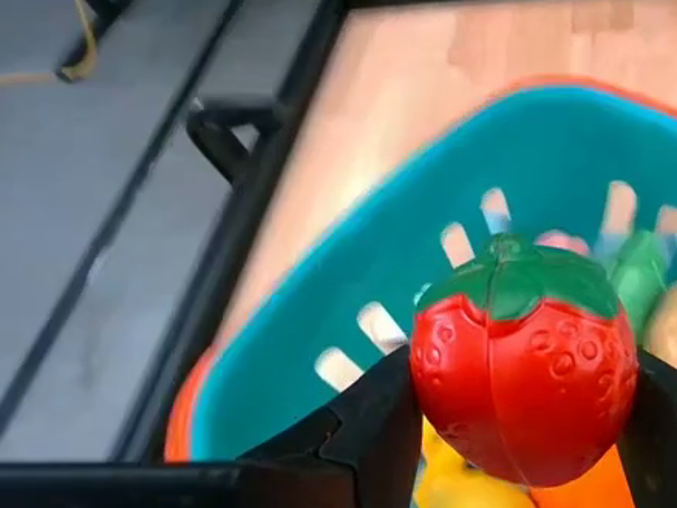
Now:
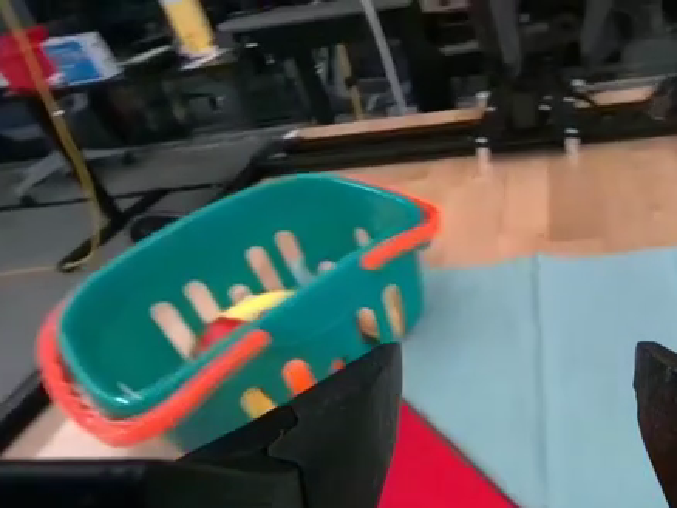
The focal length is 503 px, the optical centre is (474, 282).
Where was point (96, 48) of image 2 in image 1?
out of view
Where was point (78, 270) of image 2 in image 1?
[81, 82]
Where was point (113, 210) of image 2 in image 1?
out of view
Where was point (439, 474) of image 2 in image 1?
out of view
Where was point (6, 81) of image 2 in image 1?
out of view
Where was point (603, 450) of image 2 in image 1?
out of view
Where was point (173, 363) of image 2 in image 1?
hidden
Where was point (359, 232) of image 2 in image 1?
[622, 190]
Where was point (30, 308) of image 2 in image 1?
[43, 126]
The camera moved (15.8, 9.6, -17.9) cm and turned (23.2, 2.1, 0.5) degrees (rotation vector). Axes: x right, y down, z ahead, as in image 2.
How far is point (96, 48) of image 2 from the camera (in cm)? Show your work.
Same point in image 1: out of view, so can't triangulate
Estimated depth ≈ 177.2 cm
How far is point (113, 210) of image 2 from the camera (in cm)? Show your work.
Same point in image 1: out of view, so can't triangulate
Estimated depth ≈ 266.5 cm
